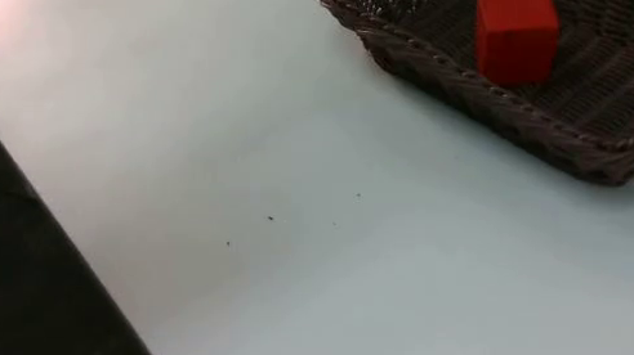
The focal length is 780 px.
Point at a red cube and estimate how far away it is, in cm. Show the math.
Position in the image: (517, 19)
Endpoints: (477, 36), (558, 36)
Size in pixels = 558 - 477 = 81 px
Actual size ~ 5.5 cm
Distance from the camera = focal length * actual size / size in pixels = 780 * 5.5 / 81 = 53.0 cm
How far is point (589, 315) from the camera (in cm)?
46.0
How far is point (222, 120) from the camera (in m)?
0.604
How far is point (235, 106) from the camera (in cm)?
61.4
